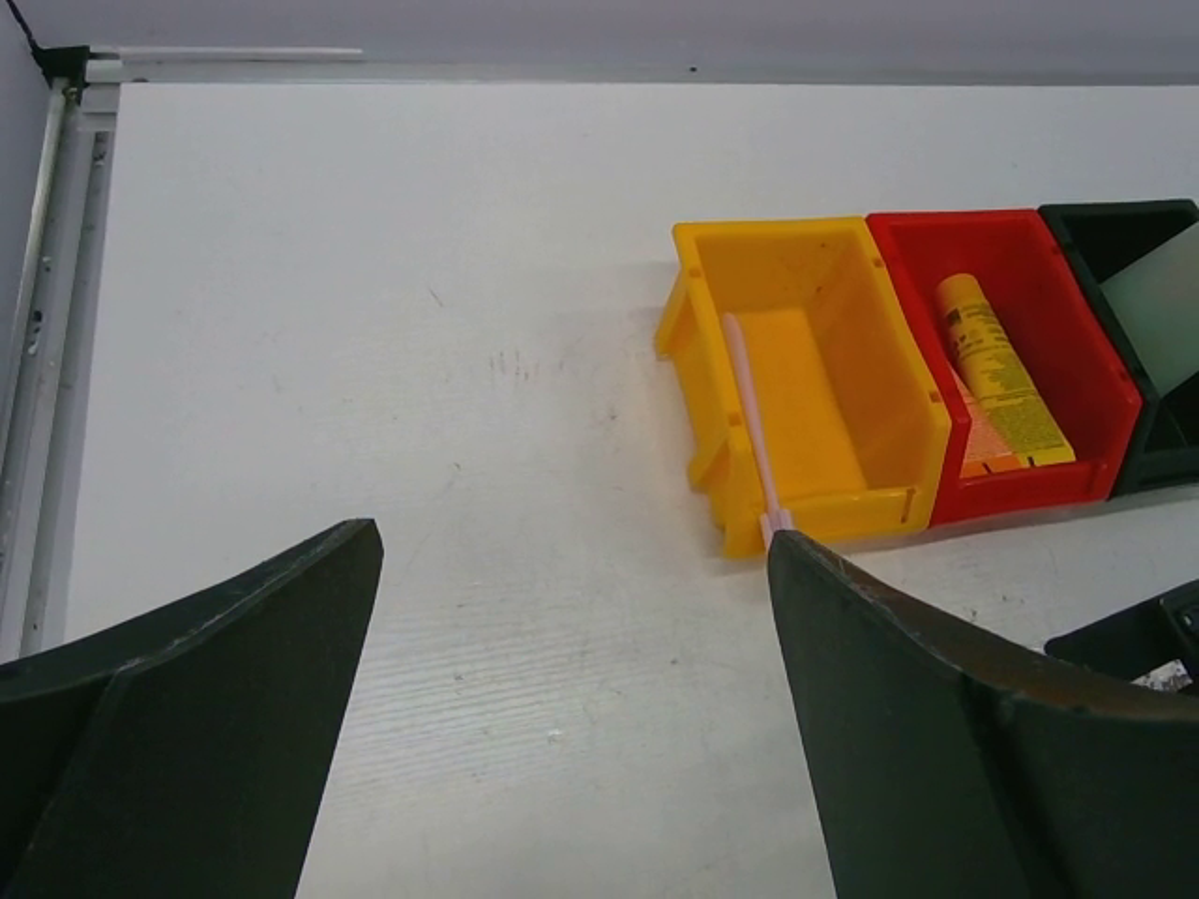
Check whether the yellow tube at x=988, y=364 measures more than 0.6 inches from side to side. yes
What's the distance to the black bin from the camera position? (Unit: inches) ~19.1 inches
